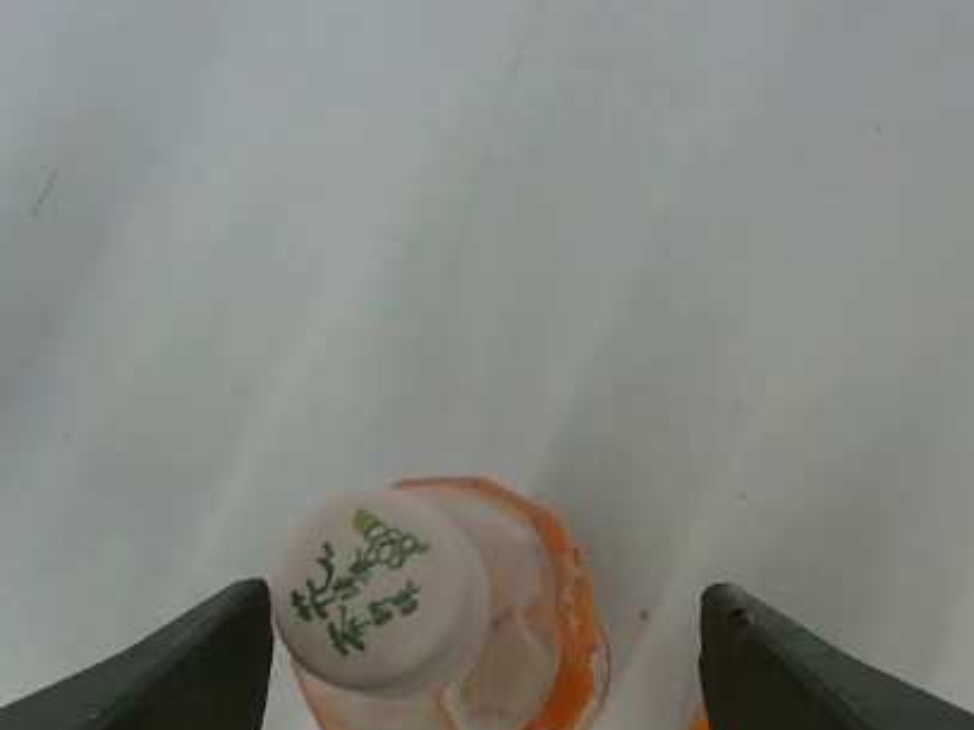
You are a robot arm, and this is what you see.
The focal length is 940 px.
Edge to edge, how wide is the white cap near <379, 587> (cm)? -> 3.1 cm.
